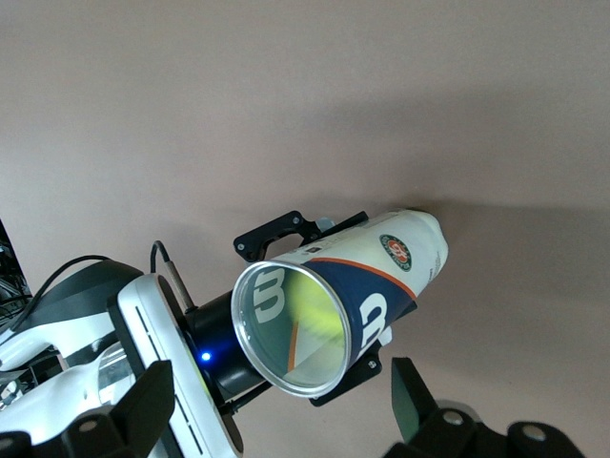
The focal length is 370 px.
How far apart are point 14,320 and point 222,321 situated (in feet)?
0.823

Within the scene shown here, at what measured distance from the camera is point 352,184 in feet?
1.258

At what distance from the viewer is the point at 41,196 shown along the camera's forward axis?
2.832 feet

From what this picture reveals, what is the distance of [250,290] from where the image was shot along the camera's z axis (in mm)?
214

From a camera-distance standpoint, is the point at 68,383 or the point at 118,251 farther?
the point at 118,251

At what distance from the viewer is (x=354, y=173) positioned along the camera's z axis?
378 mm

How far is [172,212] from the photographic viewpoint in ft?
1.906

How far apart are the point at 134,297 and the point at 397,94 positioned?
0.267 meters

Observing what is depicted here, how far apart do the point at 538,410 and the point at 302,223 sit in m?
0.294

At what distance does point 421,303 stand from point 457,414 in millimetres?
292

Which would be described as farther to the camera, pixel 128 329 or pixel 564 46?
pixel 564 46

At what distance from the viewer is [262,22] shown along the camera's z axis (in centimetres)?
37.9

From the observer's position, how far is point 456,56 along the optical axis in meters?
0.292

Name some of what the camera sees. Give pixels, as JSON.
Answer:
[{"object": "tennis-ball can", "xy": [333, 301]}]

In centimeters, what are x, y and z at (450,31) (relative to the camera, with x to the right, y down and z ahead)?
(11.3, -15.7, 28.9)

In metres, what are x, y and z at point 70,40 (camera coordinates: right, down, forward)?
(-0.379, -0.304, 0.584)

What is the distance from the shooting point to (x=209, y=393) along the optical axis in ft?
0.726

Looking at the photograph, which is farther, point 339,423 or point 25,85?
point 25,85
